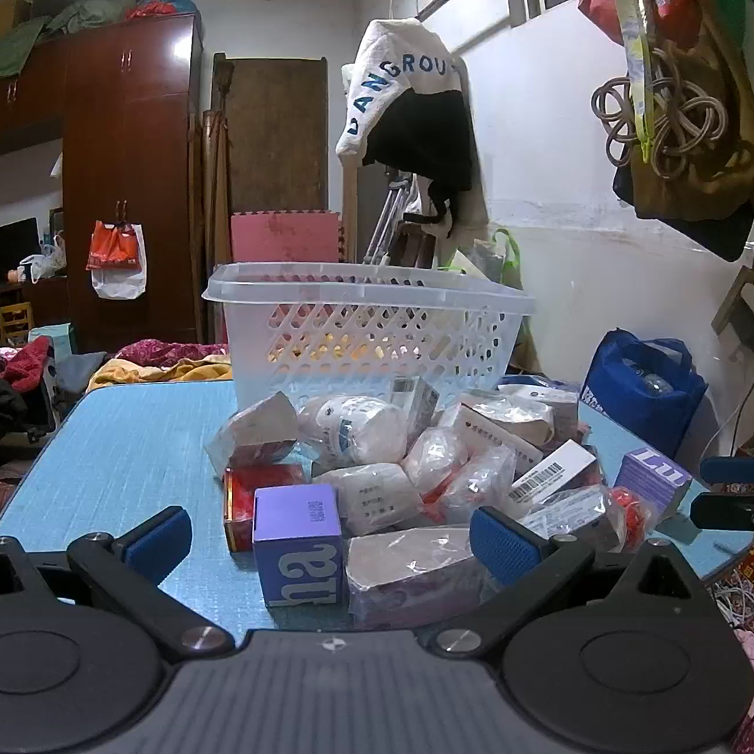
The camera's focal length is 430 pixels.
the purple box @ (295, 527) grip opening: 3.6 centimetres
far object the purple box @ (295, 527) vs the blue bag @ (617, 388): The blue bag
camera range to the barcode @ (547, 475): 23.3 centimetres
